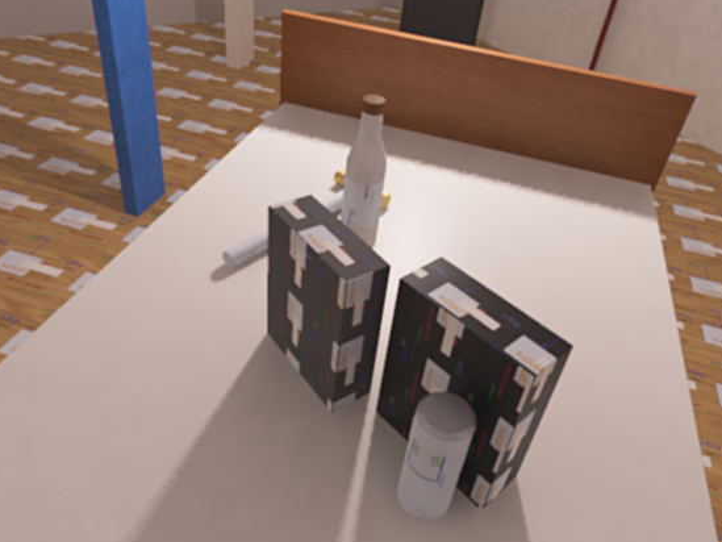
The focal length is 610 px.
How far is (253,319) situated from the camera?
0.793m

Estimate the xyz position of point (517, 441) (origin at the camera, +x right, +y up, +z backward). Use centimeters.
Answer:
(14.5, -15.8, -56.4)

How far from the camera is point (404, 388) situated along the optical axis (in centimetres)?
63.4

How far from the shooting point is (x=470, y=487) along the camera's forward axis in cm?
61.0

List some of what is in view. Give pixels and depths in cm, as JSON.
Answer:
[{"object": "box", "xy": [324, 299], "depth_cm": 61.6}, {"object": "bottle", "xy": [366, 174], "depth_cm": 85.4}, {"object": "can", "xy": [435, 454], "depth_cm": 53.0}]

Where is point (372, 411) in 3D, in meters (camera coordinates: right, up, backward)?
(0.014, -0.159, -0.696)

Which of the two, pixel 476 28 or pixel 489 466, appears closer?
pixel 489 466

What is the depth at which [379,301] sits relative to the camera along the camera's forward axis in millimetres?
621

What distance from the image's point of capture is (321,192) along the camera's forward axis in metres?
1.055

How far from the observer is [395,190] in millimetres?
1087

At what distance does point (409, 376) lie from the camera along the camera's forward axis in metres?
0.619

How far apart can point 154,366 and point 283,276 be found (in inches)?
7.44

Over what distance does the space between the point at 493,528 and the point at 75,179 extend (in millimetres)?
2336

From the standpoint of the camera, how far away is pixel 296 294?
667 mm

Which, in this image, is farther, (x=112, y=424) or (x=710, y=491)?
(x=710, y=491)

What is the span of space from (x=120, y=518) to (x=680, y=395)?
657 mm

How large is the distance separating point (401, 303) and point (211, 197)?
0.533 metres

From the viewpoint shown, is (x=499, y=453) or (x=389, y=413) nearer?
(x=499, y=453)
